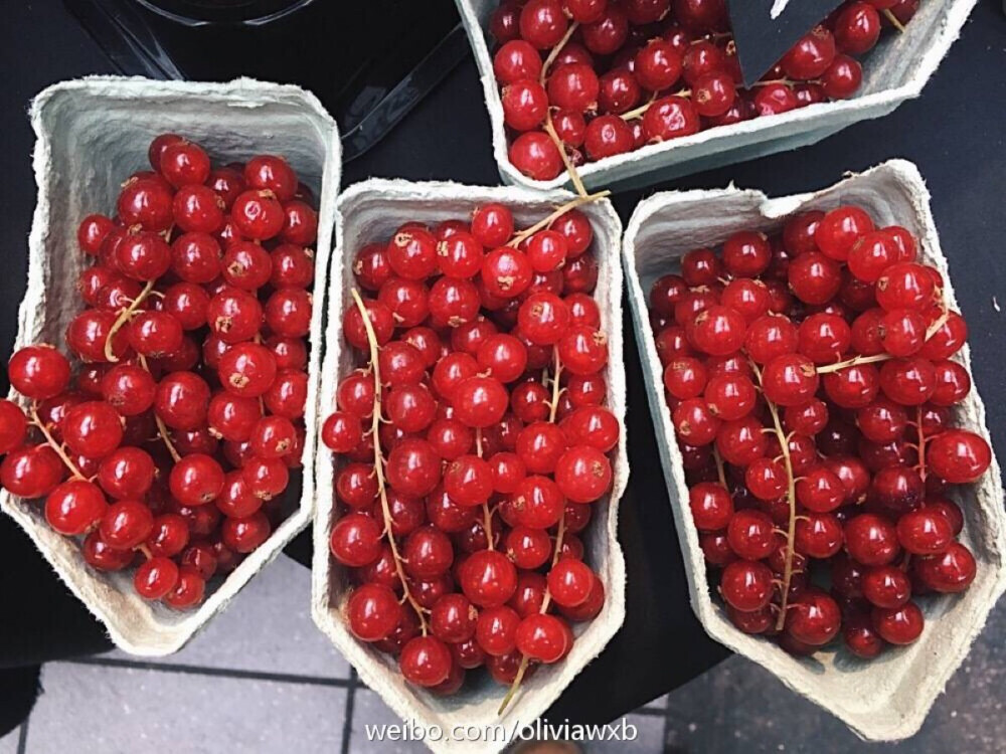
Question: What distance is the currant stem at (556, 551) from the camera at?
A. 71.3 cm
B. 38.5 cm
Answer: B

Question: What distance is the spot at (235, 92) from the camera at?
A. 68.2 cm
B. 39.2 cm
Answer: B

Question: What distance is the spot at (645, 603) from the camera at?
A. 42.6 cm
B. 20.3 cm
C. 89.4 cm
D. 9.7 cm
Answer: A

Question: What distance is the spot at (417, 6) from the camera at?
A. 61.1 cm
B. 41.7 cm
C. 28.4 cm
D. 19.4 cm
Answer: B

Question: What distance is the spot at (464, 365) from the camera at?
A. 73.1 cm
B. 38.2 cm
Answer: B

